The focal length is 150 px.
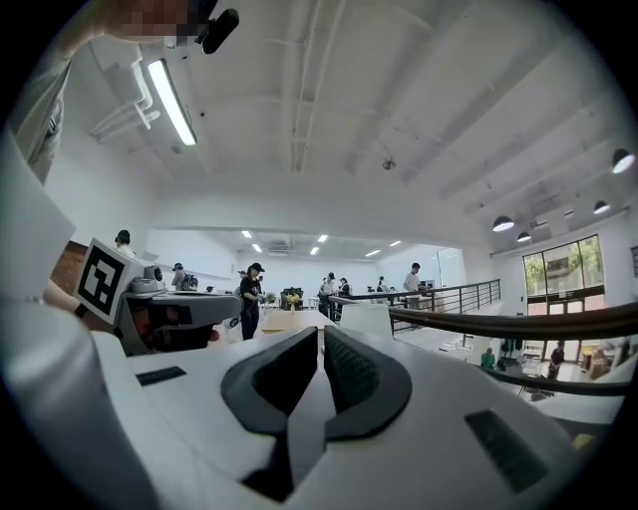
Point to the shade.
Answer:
[368,318]

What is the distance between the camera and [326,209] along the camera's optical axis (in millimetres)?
2971

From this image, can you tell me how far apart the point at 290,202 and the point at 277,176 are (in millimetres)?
666

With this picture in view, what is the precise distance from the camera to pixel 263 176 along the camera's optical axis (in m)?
2.814

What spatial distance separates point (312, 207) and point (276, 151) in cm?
127.9

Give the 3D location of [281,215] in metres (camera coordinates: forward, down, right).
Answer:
(2.753, -0.701, -0.728)

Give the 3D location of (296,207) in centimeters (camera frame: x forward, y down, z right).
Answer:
(284.3, -87.8, -45.8)

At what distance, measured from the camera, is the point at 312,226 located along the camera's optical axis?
112.16 inches

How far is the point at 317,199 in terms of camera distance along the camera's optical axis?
2.962m

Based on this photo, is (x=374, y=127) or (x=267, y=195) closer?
(x=374, y=127)

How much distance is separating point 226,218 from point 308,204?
160.5 centimetres

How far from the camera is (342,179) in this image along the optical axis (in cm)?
316.0

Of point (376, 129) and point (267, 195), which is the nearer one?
point (376, 129)

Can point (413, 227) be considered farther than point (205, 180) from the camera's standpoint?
Yes

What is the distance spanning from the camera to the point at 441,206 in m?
3.702

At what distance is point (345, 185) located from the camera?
315.6cm

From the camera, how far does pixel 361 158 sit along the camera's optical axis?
107.46 inches

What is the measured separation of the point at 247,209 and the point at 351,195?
2.172m
